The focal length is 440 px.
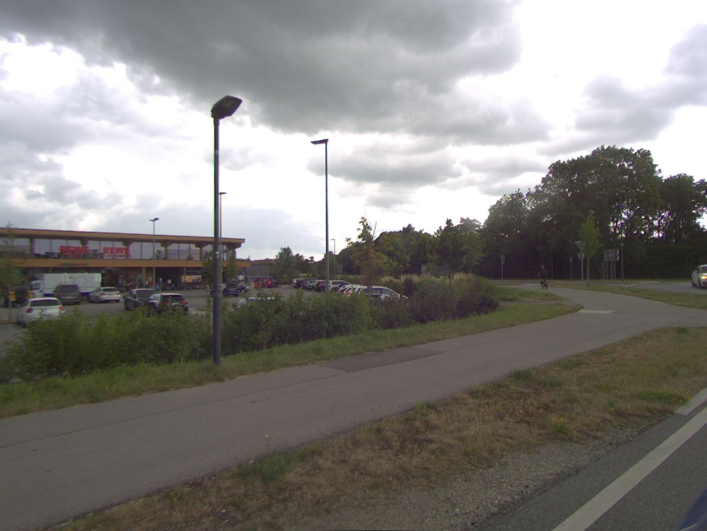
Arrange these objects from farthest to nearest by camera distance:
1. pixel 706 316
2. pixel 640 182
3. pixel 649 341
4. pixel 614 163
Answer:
1. pixel 614 163
2. pixel 640 182
3. pixel 706 316
4. pixel 649 341

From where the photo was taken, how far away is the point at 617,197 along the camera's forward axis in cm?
5479

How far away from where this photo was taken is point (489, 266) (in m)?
70.5

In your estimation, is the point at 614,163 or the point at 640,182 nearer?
the point at 640,182

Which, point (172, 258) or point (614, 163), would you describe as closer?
point (614, 163)

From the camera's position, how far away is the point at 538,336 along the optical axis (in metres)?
9.26

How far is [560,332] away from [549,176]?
182 feet

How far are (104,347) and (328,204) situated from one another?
12.3 m

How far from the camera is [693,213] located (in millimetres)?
52833

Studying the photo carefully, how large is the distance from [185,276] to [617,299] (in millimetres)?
60677

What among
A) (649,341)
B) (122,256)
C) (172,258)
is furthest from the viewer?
(172,258)

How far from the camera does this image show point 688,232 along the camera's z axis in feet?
181

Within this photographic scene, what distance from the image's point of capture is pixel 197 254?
73.6 meters

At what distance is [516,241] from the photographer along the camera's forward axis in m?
65.5

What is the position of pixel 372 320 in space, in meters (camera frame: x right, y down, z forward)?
(0.57, 1.49, 12.48)

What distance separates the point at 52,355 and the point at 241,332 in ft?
12.4

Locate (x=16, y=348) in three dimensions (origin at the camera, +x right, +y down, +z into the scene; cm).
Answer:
(-675, 161, 916)

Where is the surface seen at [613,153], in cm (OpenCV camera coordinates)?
(3241, -1334, 5287)

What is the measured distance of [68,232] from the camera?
6063 cm

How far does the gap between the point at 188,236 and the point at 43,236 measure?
1825cm

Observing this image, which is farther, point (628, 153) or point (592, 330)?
point (628, 153)

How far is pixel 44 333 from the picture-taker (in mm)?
9109

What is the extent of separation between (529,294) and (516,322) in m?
12.9
